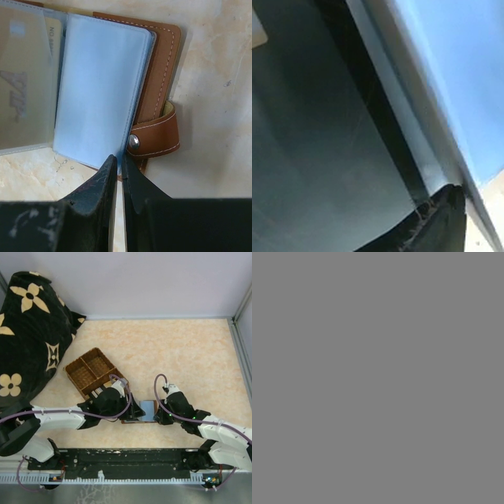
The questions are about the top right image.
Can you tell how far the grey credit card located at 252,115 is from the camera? 6.1 inches
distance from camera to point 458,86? 7.2 inches
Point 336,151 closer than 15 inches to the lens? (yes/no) yes
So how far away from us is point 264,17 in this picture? 6.1 inches
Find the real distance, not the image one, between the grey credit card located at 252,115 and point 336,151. 1.0 inches
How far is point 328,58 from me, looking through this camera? 6.4 inches
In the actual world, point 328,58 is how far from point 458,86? 1.7 inches
